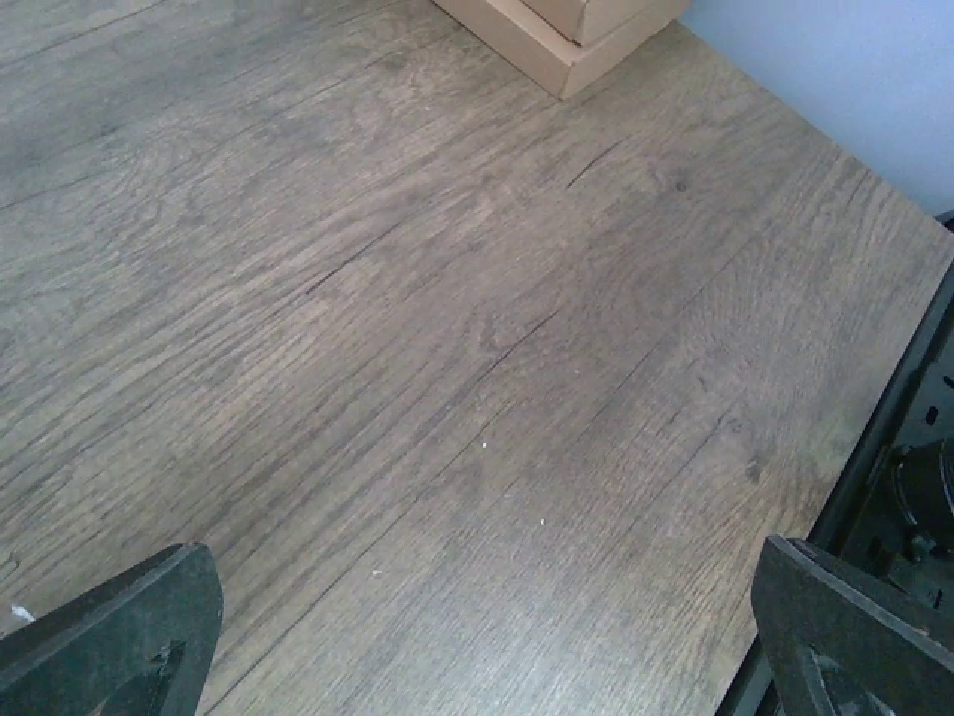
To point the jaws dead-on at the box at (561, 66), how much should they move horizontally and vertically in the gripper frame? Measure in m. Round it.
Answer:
The gripper should go 0.05 meters right and 0.09 meters up.
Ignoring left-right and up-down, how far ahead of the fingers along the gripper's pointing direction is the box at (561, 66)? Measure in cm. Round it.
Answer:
Around 39 centimeters to go.
